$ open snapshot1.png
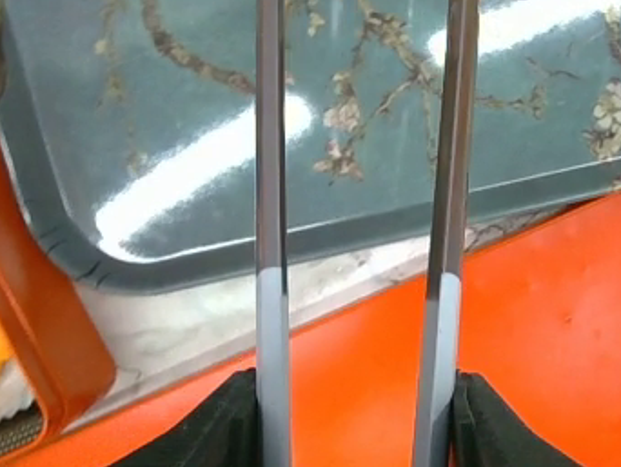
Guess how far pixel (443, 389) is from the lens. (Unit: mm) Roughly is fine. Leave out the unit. 122
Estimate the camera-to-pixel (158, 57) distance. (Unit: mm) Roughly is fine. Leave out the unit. 298
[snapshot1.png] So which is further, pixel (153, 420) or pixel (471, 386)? pixel (153, 420)
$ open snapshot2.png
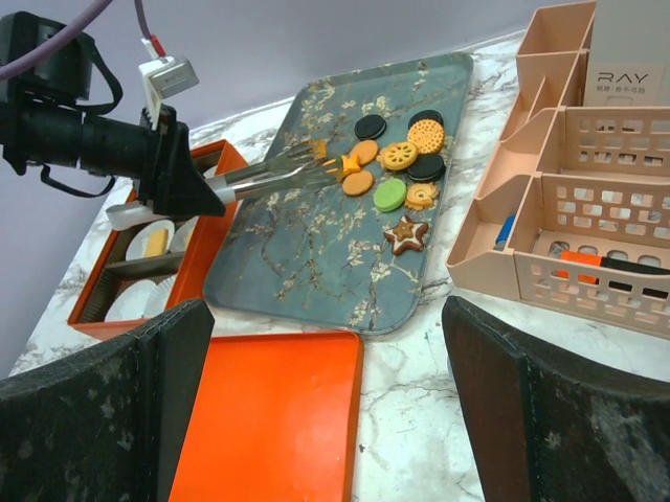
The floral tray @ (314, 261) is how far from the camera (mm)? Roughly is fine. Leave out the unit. 515
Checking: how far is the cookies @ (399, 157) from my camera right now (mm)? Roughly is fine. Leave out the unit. 516
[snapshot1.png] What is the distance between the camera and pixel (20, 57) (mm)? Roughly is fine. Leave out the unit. 303
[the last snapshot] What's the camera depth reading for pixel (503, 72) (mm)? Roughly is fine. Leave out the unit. 561
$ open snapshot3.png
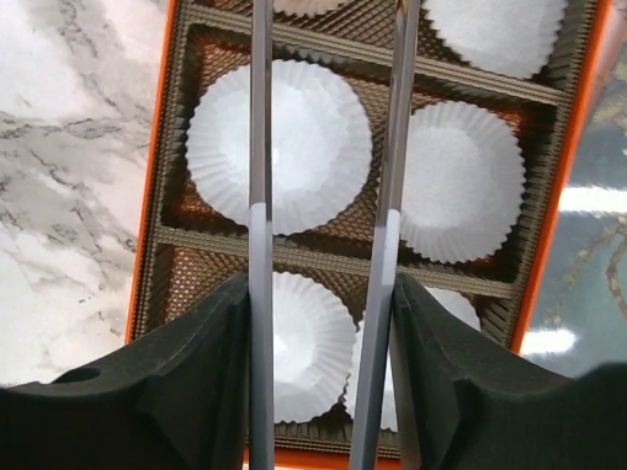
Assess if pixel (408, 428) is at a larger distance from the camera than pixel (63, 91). nope
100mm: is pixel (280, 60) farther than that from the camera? yep
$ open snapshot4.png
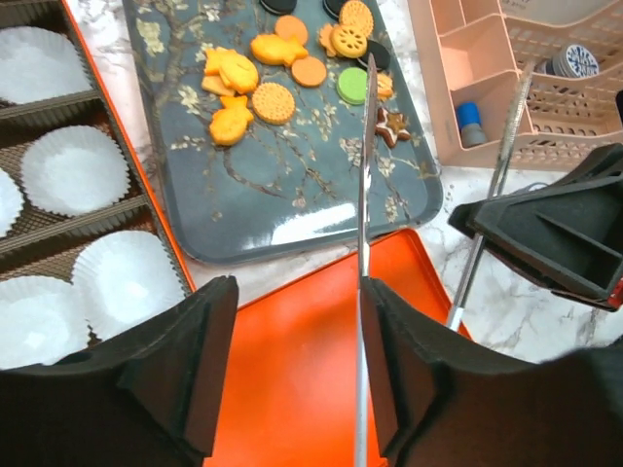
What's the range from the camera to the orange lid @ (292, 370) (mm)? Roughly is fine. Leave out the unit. 360
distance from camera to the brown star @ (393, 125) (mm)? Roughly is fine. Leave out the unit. 449
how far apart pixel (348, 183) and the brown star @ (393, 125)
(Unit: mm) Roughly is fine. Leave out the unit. 93
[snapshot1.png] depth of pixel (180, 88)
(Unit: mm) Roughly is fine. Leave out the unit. 298
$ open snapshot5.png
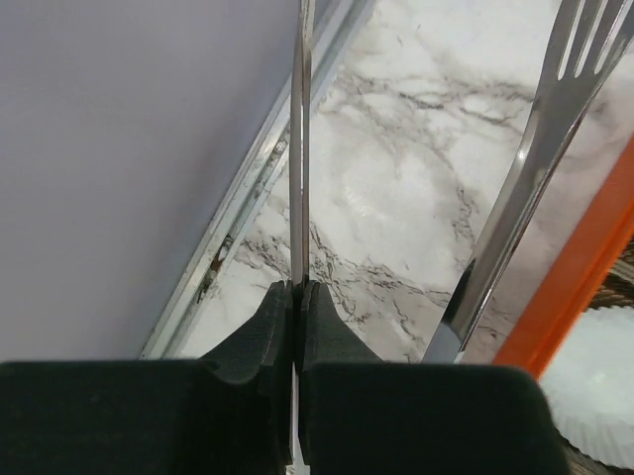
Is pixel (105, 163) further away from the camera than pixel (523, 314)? nope
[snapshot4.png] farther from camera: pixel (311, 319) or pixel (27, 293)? pixel (311, 319)
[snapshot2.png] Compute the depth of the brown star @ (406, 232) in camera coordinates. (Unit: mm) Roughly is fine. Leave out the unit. 459
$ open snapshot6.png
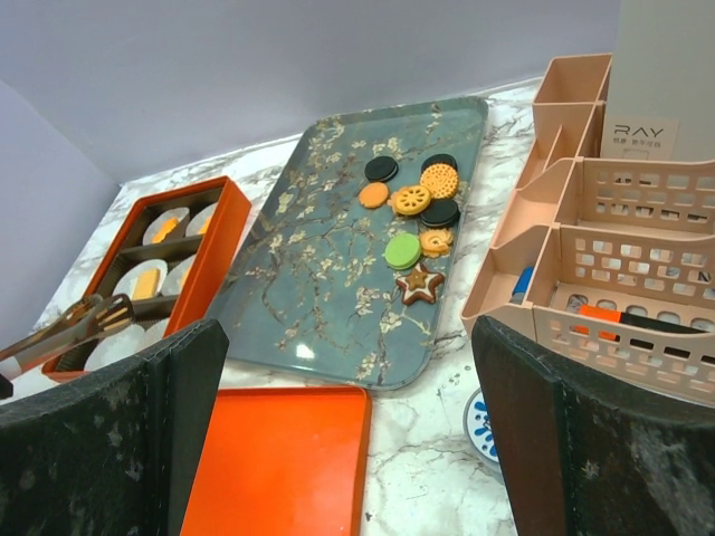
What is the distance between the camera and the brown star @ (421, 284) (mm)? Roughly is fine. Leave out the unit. 463
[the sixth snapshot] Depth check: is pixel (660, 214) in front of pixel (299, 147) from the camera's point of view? yep
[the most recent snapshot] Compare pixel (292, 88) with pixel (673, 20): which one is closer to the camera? pixel (673, 20)
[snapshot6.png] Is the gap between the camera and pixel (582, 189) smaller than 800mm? yep
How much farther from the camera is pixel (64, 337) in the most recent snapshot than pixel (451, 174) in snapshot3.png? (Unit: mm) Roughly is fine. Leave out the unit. 164
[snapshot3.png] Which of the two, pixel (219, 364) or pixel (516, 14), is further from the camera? pixel (516, 14)
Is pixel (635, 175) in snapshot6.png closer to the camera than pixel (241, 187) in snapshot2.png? yep
